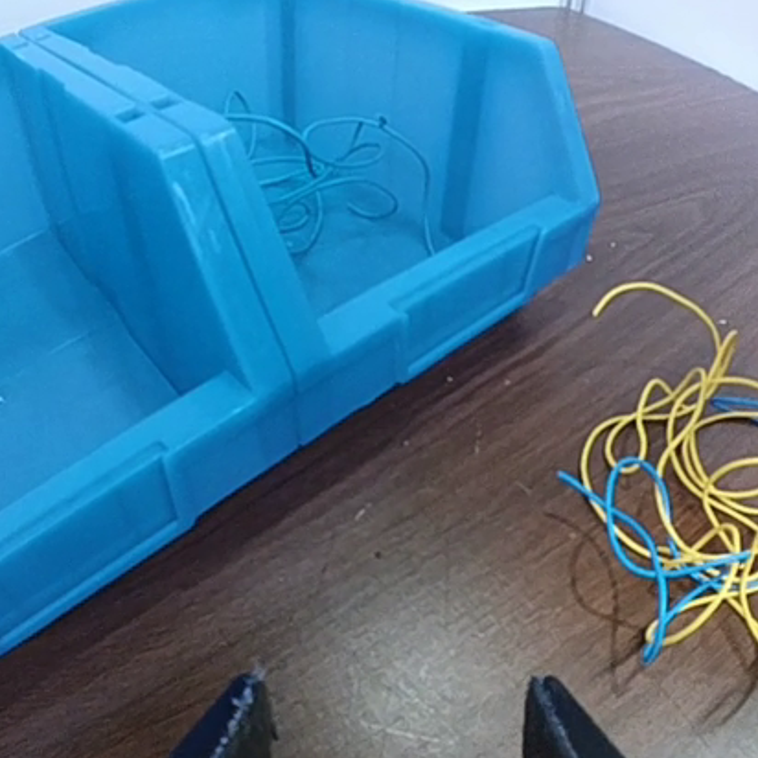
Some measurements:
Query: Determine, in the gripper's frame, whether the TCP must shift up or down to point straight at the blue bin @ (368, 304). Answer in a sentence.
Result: For pointing at the blue bin @ (368, 304), the required vertical shift in the gripper's frame is up.
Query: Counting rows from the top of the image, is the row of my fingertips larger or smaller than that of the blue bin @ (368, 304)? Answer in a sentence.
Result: The row number is larger for the fingertips.
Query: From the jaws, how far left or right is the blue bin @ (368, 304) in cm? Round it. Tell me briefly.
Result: Roughly 1 cm to the left for the blue bin @ (368, 304).
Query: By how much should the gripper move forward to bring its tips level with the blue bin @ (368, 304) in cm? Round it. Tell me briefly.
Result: Estimated 12 cm.
